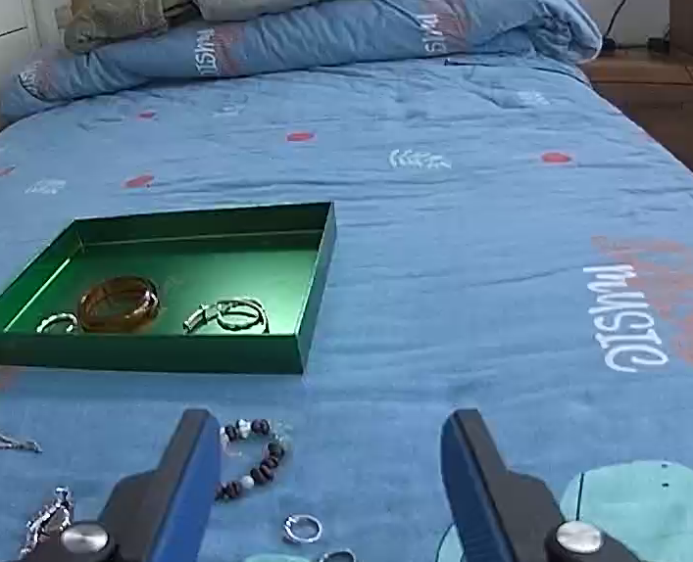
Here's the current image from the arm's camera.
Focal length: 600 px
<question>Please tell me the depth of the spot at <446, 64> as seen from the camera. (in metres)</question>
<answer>1.307 metres</answer>
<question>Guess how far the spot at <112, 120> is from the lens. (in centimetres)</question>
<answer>118.6 centimetres</answer>
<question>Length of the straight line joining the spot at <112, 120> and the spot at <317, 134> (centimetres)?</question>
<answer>53.9 centimetres</answer>
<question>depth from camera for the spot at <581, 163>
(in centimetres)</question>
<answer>72.3 centimetres</answer>
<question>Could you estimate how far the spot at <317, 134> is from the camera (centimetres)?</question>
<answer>91.9 centimetres</answer>
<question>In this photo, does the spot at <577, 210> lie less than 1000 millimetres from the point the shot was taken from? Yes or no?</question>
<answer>yes</answer>
